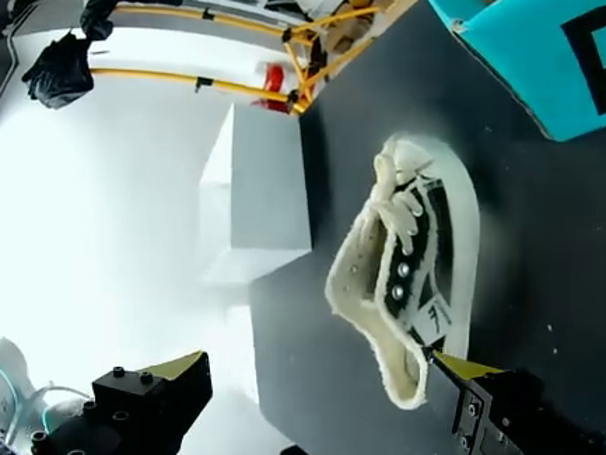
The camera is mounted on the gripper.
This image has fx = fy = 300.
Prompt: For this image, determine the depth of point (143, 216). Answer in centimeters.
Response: It's about 153 cm away.

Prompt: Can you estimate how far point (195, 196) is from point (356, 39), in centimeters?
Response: Estimated: 151 cm.

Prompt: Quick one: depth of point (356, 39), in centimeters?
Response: Maybe 175 cm.

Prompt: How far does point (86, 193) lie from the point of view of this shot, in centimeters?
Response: The camera is 139 cm from point (86, 193).

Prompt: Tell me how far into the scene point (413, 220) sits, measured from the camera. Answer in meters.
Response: Close to 0.23 m.

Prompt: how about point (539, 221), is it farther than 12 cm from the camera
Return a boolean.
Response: true

